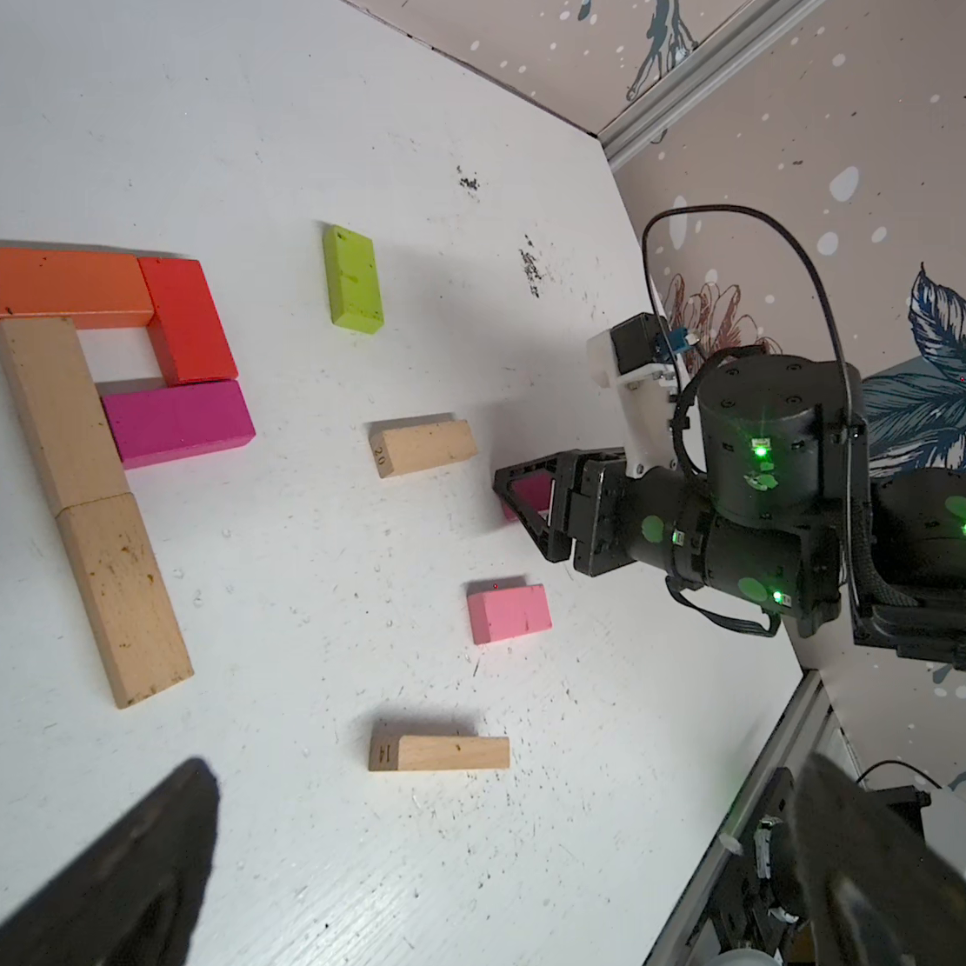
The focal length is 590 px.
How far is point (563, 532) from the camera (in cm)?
36.1
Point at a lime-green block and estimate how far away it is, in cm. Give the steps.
Position in the image: (351, 263)
Edges: (347, 229), (359, 331)
Apparent span = √((359 - 347)² + (331 - 229)²) = 103 px
Real span ≈ 6.5 cm
Distance = focal length · real span / apparent span = 590 · 6.5 / 103 = 37.2 cm
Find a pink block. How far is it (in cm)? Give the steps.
Position in the image: (189, 419)
Edges: (172, 387), (186, 456)
Apparent span = √((186 - 172)² + (456 - 387)²) = 70 px
Real span ≈ 3.1 cm
Distance = focal length · real span / apparent span = 590 · 3.1 / 70 = 26.1 cm
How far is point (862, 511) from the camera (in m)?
0.262
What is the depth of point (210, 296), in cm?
29.5
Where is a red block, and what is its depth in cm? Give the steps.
Position in the image: (189, 343)
Edges: (160, 258), (203, 381)
Apparent span = √((203 - 160)² + (381 - 258)²) = 130 px
Real span ≈ 6.0 cm
Distance = focal length · real span / apparent span = 590 · 6.0 / 130 = 27.2 cm
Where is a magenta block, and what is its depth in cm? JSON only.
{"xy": [531, 488], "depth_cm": 40.7}
